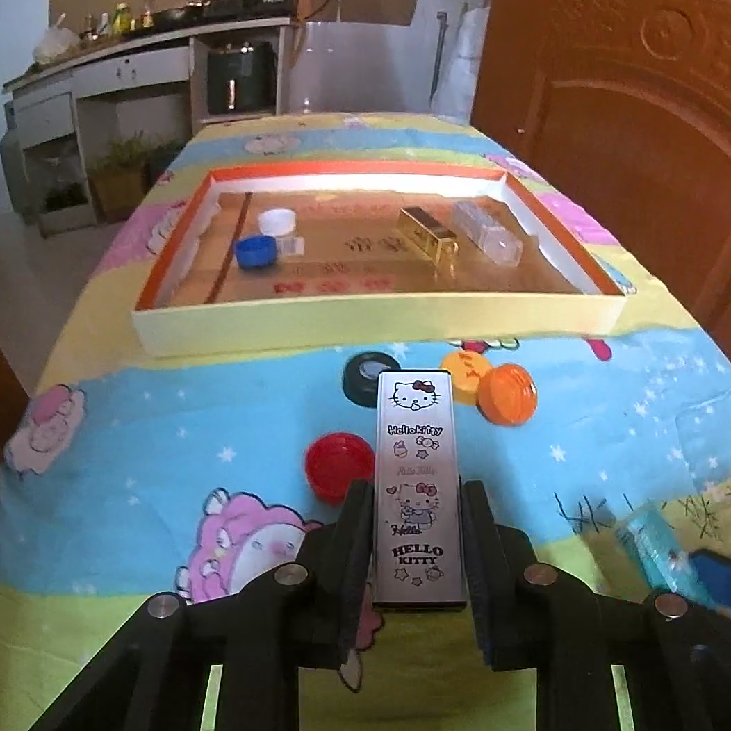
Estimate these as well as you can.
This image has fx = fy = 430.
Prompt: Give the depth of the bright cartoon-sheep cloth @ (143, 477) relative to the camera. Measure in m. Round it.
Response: 0.16 meters

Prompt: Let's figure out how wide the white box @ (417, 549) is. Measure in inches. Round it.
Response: 1 inch

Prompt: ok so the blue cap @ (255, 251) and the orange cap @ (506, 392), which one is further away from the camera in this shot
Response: the blue cap

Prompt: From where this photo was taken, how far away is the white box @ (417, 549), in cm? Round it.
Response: 11 centimeters

